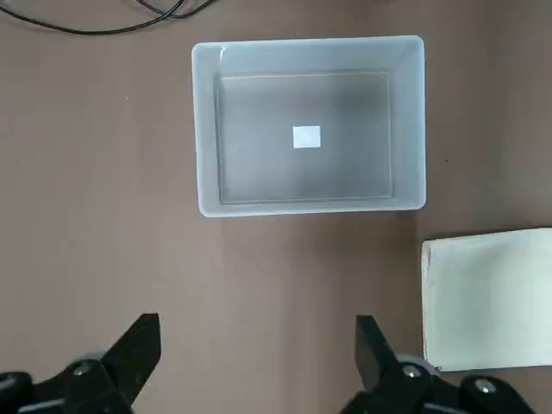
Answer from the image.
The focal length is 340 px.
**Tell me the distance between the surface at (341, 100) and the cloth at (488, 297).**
about 41.5 cm

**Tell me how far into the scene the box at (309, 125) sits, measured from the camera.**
about 56.3 cm

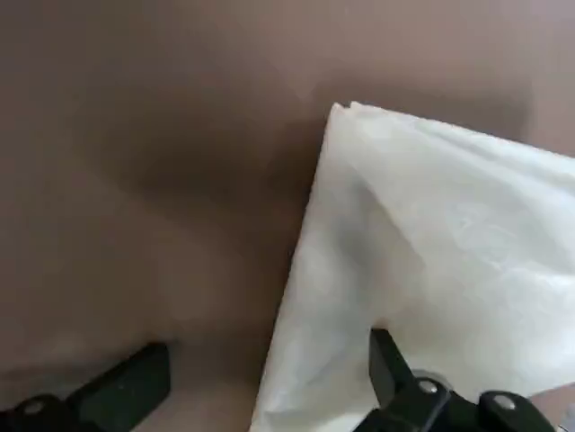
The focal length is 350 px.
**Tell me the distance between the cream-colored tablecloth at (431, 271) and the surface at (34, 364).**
about 15.2 cm

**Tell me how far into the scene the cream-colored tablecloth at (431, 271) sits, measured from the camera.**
about 15.7 cm

